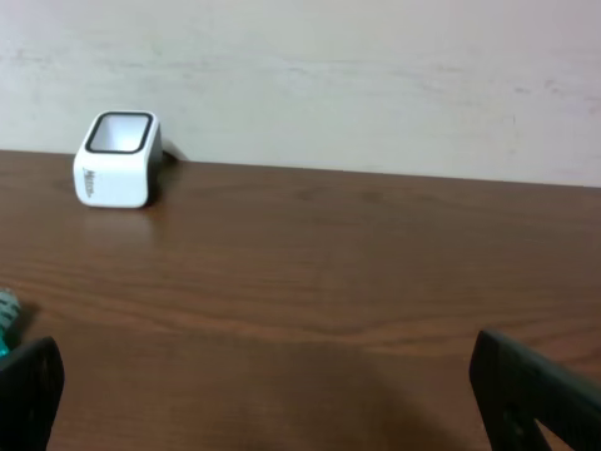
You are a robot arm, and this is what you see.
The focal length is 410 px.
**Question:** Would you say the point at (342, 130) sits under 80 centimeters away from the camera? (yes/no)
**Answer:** yes

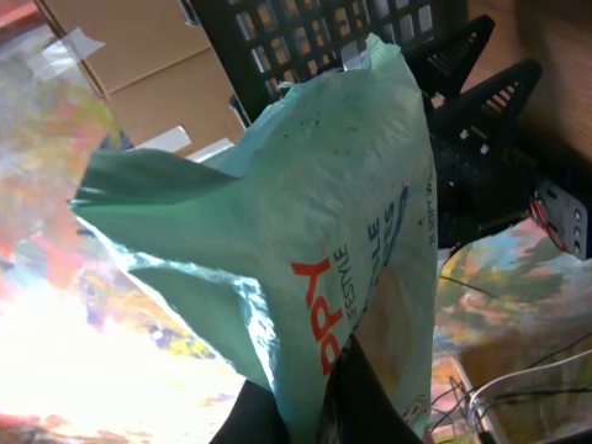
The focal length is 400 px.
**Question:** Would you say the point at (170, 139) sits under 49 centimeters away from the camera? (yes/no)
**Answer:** no

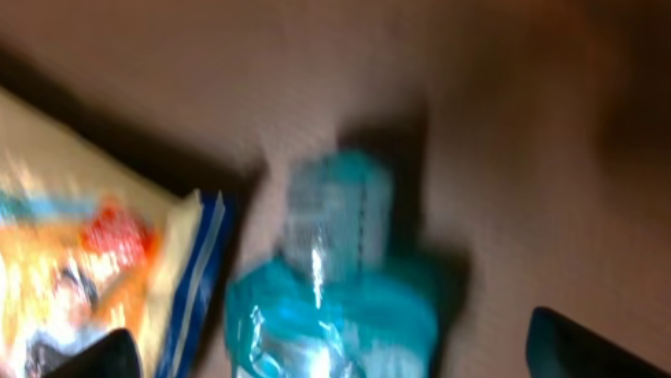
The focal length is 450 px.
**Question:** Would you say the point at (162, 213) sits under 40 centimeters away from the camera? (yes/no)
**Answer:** yes

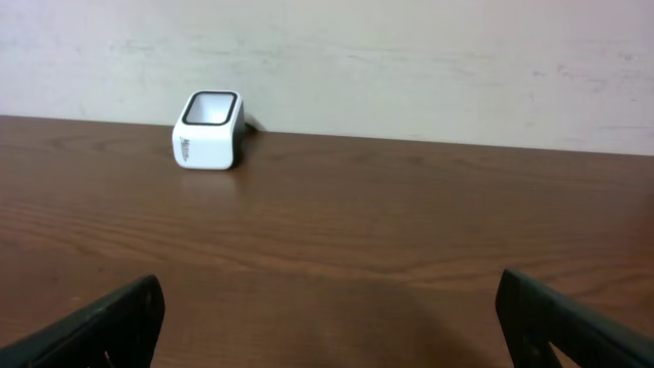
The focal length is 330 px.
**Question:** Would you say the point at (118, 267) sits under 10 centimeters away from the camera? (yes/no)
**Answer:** no

